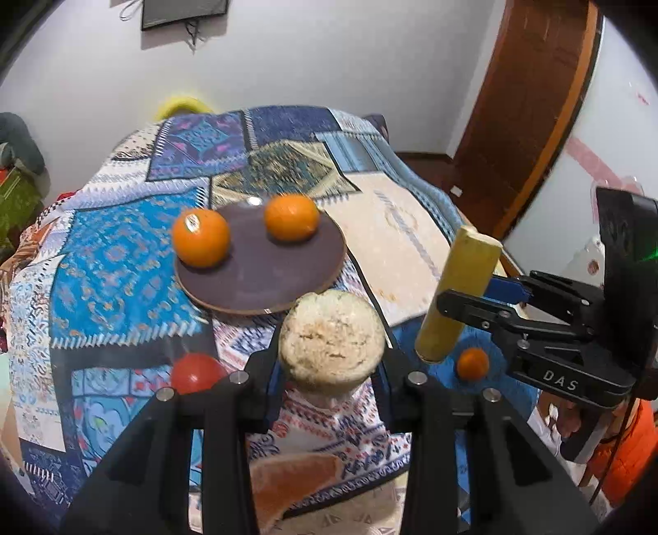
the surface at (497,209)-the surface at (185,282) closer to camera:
The surface at (185,282)
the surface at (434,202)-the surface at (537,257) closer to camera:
The surface at (434,202)
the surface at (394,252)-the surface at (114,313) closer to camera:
The surface at (114,313)
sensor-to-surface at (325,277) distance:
25 centimetres
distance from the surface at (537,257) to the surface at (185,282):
140 centimetres
